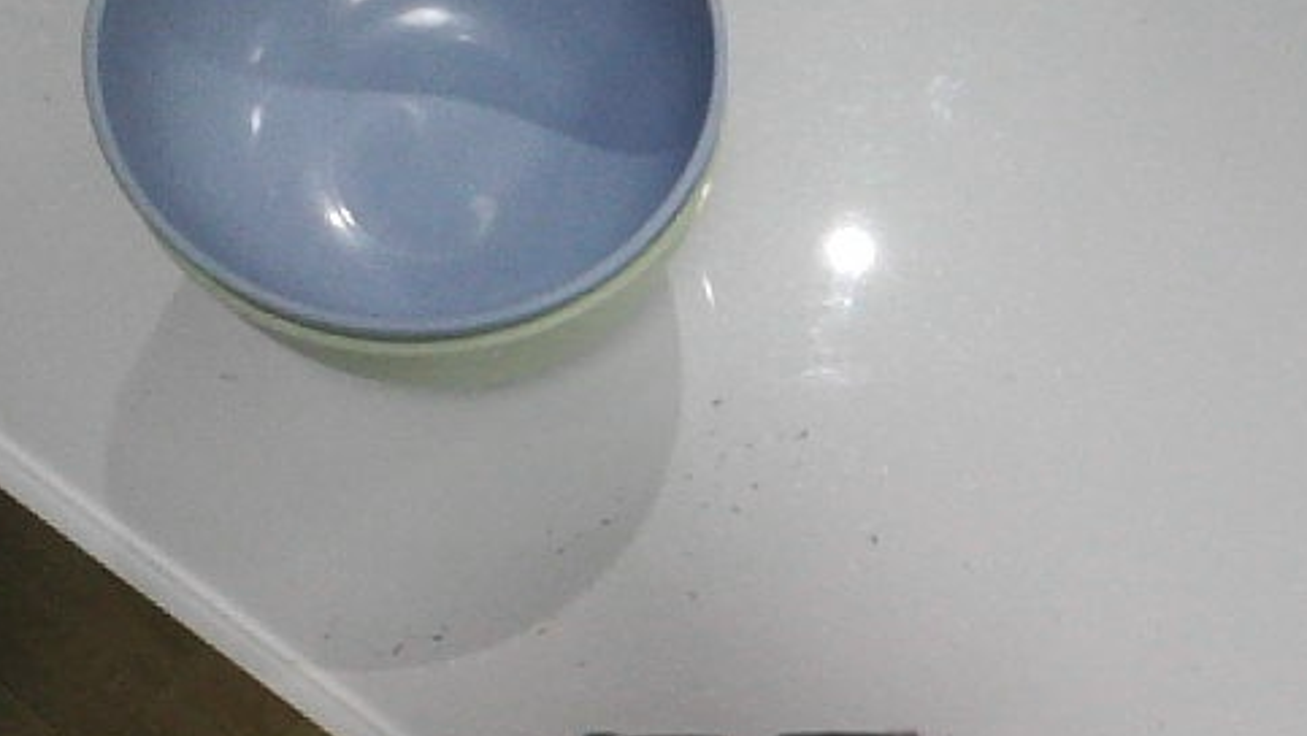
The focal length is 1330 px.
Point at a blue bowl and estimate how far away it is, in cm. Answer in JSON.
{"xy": [407, 96], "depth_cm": 34.5}
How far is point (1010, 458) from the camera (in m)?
0.337
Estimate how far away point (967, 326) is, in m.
0.352
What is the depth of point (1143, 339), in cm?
35.2
